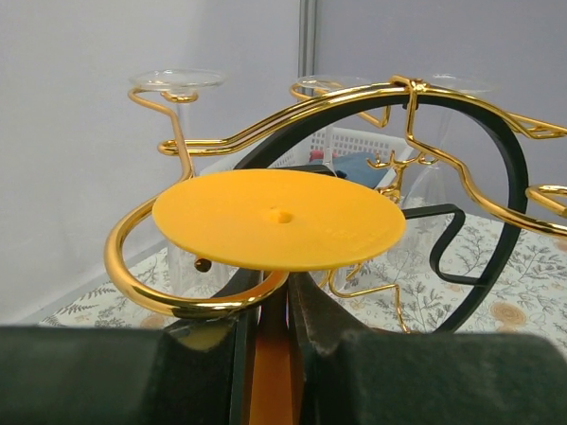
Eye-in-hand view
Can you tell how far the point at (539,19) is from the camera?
57.0cm.
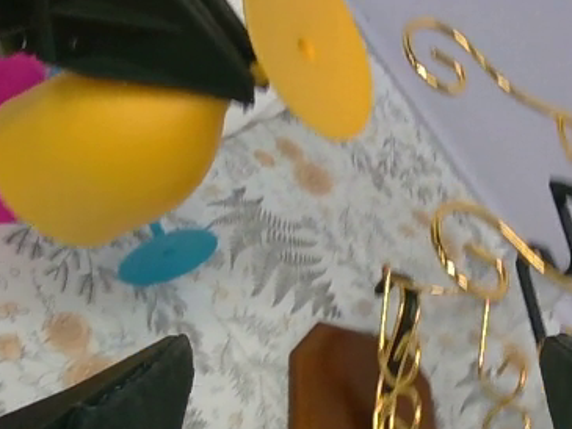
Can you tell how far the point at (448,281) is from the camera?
65.0cm.
